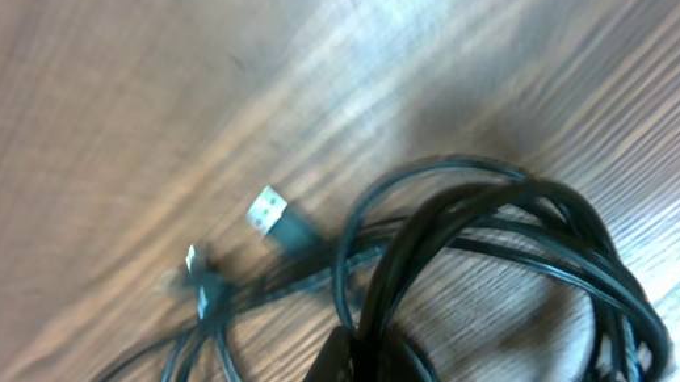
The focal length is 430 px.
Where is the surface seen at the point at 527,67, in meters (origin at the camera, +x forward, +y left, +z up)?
(0.148, -0.067, 0.044)

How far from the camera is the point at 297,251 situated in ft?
0.60

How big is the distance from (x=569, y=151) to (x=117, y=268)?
20.1cm

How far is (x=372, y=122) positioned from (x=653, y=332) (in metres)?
0.12

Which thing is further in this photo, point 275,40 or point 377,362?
point 275,40

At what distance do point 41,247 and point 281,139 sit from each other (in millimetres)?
132

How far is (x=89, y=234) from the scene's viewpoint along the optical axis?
0.20 meters

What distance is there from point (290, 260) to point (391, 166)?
0.197ft

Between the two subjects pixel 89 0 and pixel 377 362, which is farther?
pixel 89 0

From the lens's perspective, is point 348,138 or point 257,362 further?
point 257,362

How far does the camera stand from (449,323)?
0.18 m

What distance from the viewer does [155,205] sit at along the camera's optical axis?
0.19 m

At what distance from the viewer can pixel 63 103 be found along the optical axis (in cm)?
19.1

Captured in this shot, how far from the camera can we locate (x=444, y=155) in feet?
0.53

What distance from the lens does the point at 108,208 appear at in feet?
0.65

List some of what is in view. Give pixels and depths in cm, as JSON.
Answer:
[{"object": "small silver plug", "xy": [271, 212], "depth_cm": 18.2}]

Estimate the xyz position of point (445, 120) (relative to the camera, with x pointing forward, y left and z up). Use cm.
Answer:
(15.8, -4.0, 2.7)

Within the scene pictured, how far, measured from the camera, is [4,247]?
0.708 feet
